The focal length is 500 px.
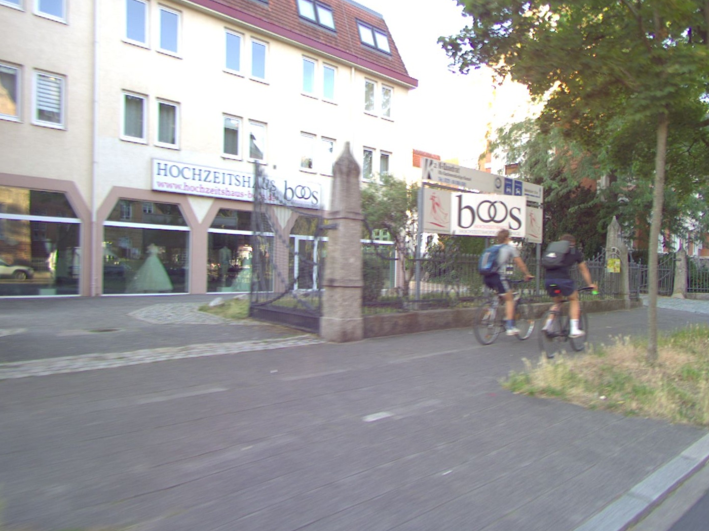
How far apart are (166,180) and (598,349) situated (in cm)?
1425

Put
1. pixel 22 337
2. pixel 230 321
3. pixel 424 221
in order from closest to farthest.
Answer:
1. pixel 22 337
2. pixel 230 321
3. pixel 424 221

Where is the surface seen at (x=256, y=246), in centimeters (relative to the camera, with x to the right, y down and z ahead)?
(-203, -37, 1029)

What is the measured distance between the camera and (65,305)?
39.2 feet

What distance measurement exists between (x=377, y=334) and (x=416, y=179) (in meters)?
4.97

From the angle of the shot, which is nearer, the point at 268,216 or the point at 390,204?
the point at 268,216

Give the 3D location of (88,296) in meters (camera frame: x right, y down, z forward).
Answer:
(-7.75, 0.87, 14.54)

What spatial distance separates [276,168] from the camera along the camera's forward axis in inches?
783

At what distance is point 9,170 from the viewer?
14046 millimetres

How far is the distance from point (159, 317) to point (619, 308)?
1271cm

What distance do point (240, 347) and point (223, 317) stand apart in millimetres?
3529

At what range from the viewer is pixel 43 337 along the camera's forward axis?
7.18m

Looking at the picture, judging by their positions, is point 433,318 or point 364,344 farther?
point 433,318

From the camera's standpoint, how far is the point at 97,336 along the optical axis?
7431 millimetres

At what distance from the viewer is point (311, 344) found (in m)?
7.32

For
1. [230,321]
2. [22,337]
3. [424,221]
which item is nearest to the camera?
[22,337]

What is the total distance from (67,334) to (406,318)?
5469 millimetres

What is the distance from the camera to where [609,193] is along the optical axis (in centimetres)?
2495

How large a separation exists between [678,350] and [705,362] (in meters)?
1.16

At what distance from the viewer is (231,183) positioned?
1839cm

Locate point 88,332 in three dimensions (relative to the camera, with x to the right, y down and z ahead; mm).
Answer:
(-4171, 1013, 7822)

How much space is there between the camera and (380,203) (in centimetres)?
1242

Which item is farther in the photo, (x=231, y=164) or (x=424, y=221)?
(x=231, y=164)
